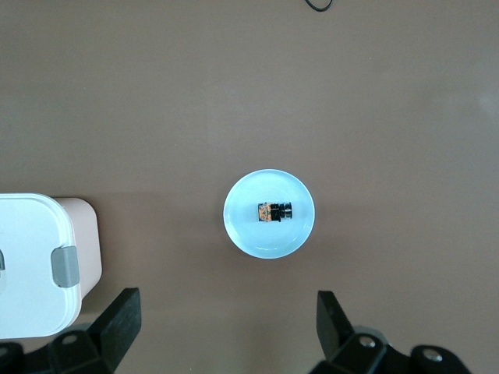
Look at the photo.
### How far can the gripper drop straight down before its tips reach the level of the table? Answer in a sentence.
I'd estimate 464 millimetres.

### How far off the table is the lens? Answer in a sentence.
The camera is at 620 millimetres.

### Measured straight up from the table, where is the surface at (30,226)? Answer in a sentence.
Its height is 160 millimetres.

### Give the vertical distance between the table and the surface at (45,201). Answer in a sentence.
It's 155 millimetres up.

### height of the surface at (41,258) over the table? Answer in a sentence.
Its height is 160 millimetres.

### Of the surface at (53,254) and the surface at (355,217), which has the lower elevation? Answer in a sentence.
It's the surface at (355,217).

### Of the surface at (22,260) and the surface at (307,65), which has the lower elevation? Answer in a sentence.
It's the surface at (307,65).

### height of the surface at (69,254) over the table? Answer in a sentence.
It's 155 millimetres up.

